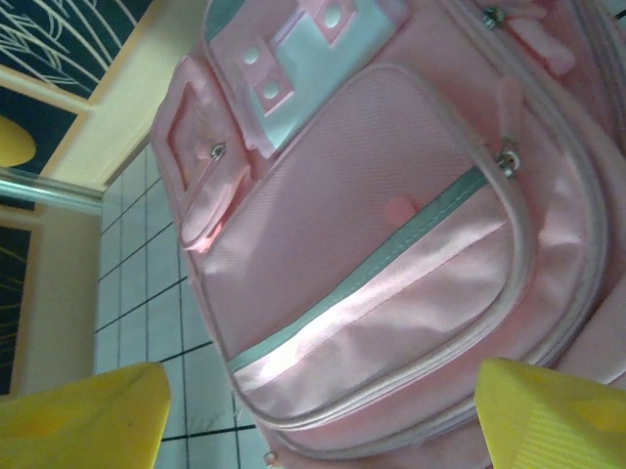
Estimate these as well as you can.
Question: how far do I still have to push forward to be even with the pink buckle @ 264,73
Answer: About 0.212 metres.

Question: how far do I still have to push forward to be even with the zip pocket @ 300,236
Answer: About 0.146 metres.

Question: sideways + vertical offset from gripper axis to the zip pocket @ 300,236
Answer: Left by 0.010 metres / down by 0.033 metres.

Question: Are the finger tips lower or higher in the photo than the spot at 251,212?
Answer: Lower.

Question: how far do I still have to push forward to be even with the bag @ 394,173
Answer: About 0.124 metres.

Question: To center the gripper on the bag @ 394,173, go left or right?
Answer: Right.

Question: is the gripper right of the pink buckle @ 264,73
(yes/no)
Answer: Yes.

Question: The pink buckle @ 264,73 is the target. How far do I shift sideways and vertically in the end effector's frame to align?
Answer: Left by 0.035 metres / up by 0.056 metres.

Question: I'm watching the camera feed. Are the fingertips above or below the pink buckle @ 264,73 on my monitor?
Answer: Below.

